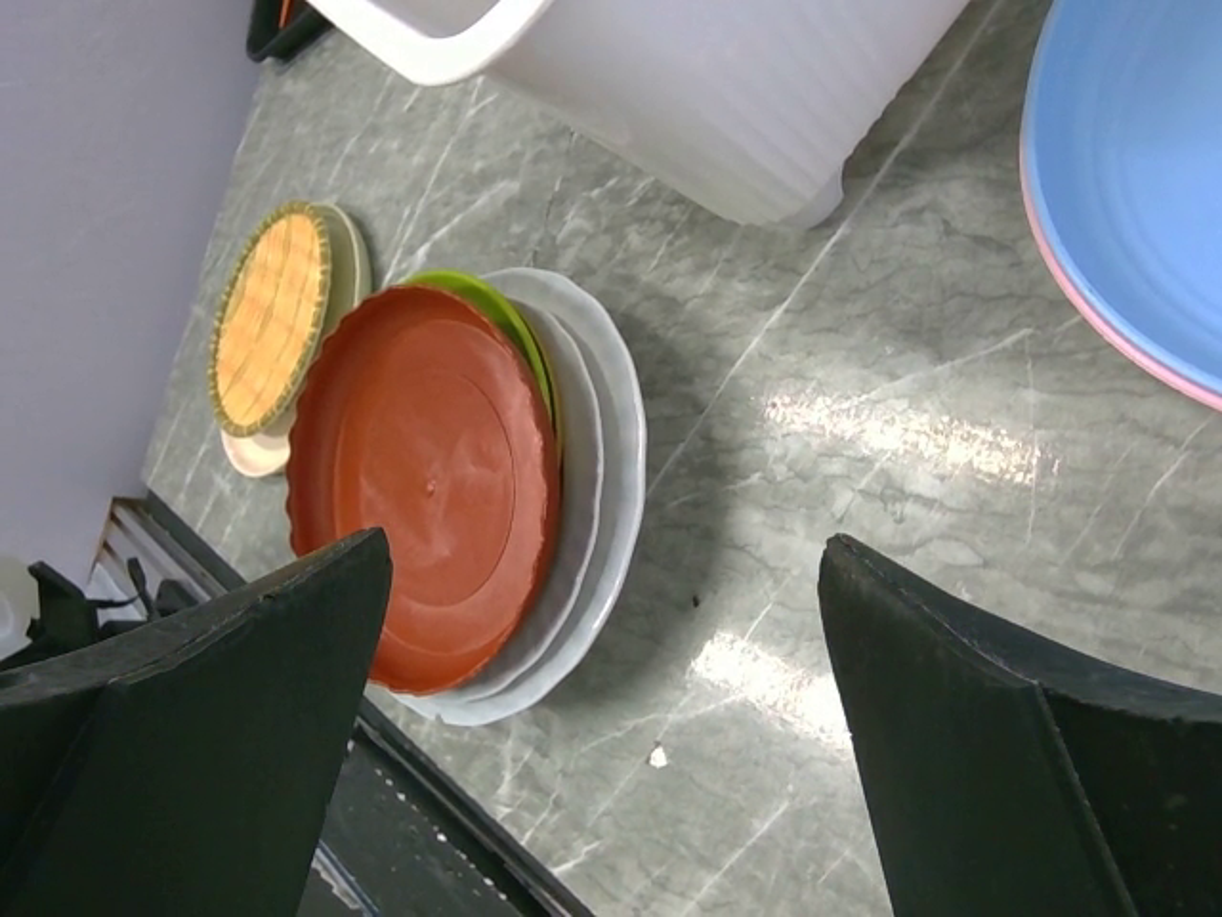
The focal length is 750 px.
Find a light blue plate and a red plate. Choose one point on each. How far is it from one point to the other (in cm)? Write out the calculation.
Light blue plate: pixel (1137, 172), depth ≈ 22.0 cm
Red plate: pixel (421, 478), depth ≈ 33.9 cm
Offset across the image ≈ 26.2 cm
Depth offset = 33.9 - 22.0 = 11.9 cm
Distance = √(offset across the image² + depth offset²) = √(26.2² + 11.9²) = 28.8 cm
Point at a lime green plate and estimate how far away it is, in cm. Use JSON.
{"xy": [501, 306], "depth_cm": 31.0}
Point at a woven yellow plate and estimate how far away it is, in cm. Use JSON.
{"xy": [272, 316], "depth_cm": 55.9}
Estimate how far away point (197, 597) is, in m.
0.604
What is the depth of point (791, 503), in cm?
28.5
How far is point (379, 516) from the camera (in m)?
0.354
